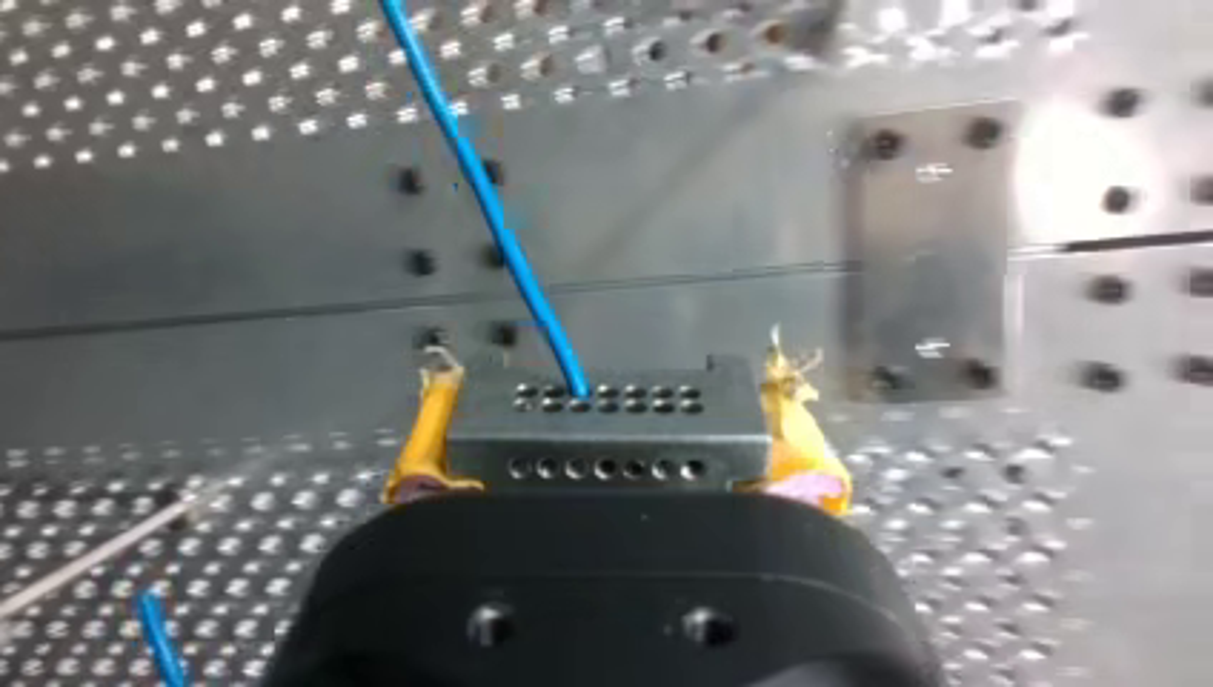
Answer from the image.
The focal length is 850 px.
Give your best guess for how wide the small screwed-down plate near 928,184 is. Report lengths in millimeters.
50 millimeters.
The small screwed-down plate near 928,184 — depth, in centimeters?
29.0 centimeters.
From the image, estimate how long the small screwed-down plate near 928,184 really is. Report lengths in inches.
3.9 inches.
